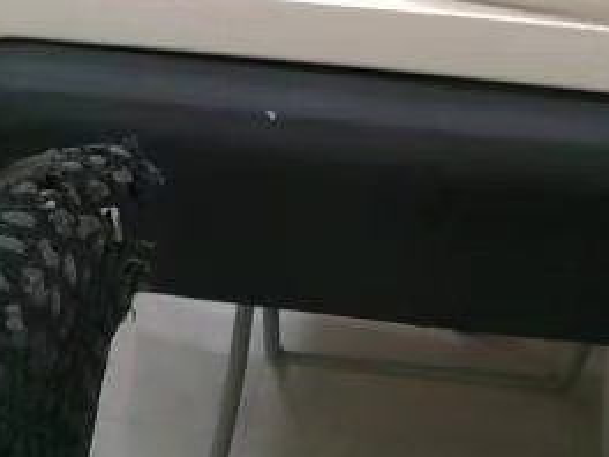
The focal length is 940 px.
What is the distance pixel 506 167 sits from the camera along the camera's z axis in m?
0.409

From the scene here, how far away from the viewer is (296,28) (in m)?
0.464

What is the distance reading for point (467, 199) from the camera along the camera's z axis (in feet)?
1.366

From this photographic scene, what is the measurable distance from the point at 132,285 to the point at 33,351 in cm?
2.6

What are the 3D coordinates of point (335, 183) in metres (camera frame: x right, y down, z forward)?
(0.014, -0.021, 0.423)

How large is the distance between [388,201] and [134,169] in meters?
0.329

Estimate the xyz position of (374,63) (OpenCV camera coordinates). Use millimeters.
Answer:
(35, -83, 465)

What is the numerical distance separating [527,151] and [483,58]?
68mm

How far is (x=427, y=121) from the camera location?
1.404ft

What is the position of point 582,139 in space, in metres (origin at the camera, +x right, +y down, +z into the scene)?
(0.125, -0.040, 0.416)

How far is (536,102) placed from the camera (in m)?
0.451

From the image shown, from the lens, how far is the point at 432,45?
457 mm

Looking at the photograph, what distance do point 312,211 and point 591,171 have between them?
0.125 meters

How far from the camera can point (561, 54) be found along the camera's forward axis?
0.450m

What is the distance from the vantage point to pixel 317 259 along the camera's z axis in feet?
1.443

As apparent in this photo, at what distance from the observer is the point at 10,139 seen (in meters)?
0.437

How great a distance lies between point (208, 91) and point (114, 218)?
36.3 cm
